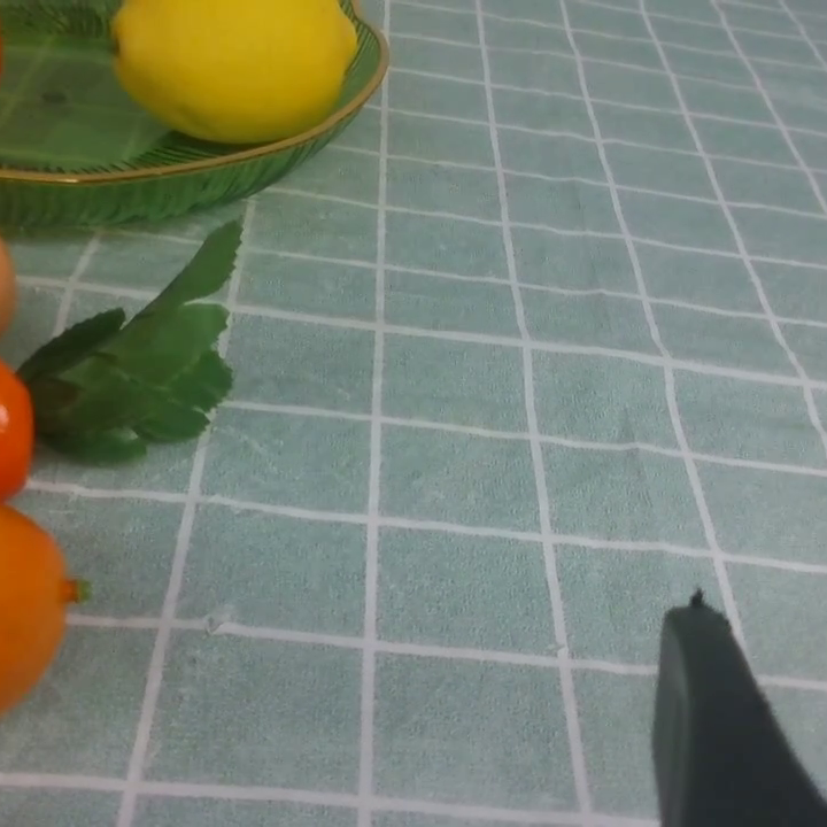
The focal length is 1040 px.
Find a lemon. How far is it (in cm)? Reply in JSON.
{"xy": [233, 64], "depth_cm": 35.8}
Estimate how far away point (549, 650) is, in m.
0.254
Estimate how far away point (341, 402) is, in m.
0.309
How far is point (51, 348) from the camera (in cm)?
26.5
